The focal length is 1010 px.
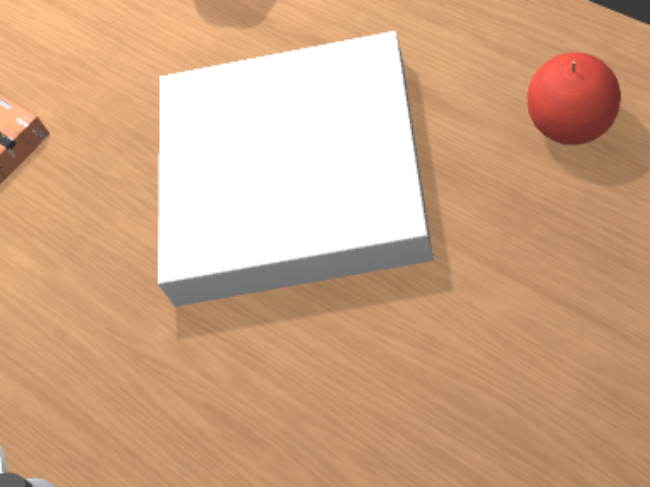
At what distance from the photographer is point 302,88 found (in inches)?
32.20

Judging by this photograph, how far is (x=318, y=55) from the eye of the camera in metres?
0.83

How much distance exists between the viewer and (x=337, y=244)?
736mm

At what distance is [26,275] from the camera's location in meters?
0.83

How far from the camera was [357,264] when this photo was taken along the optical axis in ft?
2.46

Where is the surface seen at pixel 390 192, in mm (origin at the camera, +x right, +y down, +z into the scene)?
(49, -38, 749)

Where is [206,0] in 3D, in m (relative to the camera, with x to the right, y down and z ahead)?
(-0.109, -0.226, 0.947)

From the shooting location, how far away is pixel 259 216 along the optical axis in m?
0.76

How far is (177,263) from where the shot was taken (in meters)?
0.76

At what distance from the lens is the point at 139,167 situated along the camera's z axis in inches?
33.95

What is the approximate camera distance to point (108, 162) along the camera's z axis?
0.87 m
